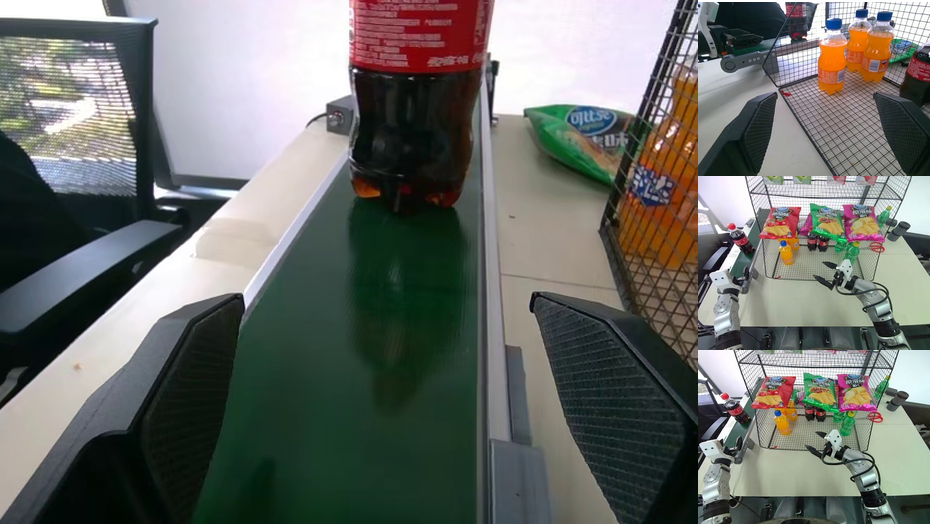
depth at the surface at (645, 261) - 0.292m
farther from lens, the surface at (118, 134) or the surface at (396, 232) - The surface at (118, 134)
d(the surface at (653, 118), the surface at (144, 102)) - 0.628m
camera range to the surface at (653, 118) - 0.274m
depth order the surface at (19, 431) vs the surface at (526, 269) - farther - The surface at (526, 269)
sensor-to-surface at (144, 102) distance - 0.631m
